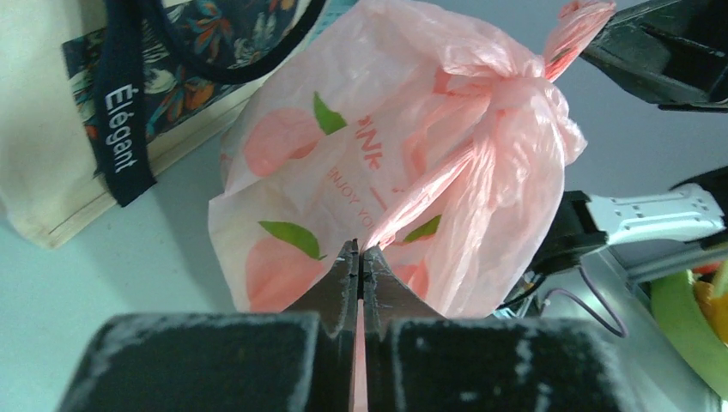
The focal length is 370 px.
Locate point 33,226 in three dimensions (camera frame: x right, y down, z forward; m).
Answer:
(-0.239, 0.014, 0.263)

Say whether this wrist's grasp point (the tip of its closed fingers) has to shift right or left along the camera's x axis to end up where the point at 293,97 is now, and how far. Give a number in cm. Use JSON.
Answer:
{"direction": "left", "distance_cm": 3.8}

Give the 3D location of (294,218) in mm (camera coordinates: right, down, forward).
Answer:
(-40, 7, 205)

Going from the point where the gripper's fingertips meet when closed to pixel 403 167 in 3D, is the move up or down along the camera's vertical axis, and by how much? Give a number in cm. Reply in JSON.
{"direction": "up", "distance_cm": 3.8}

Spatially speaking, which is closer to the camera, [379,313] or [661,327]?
[379,313]

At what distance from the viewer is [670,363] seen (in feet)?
2.067

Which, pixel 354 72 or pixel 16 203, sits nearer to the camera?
pixel 354 72

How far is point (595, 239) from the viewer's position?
38.3 centimetres

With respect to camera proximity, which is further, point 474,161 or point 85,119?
point 85,119

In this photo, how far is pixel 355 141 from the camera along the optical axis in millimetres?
191

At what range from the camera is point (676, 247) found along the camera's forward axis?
64.6 cm

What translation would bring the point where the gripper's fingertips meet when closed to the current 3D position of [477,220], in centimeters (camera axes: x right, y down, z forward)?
(5.0, -1.3, 1.3)

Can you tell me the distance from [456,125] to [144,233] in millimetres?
273

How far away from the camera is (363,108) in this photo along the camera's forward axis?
18.7 cm

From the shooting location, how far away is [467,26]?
16.7 centimetres

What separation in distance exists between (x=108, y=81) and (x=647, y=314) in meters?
0.850

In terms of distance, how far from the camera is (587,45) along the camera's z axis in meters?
0.211

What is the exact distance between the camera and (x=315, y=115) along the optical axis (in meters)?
0.196

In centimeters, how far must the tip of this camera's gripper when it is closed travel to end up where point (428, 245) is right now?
3.3

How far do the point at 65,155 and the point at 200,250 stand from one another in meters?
0.123

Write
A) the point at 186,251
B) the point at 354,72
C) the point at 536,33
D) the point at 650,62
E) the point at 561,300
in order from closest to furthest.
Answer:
the point at 354,72 → the point at 650,62 → the point at 186,251 → the point at 561,300 → the point at 536,33

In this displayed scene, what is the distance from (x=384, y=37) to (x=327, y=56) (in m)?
0.032

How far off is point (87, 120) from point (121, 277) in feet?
0.405

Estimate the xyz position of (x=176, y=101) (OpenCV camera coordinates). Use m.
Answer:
(-0.154, -0.085, 0.297)

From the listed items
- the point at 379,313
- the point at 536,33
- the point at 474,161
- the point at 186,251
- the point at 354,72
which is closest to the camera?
the point at 379,313

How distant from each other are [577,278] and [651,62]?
47.4 centimetres

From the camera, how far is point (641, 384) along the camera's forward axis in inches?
22.13
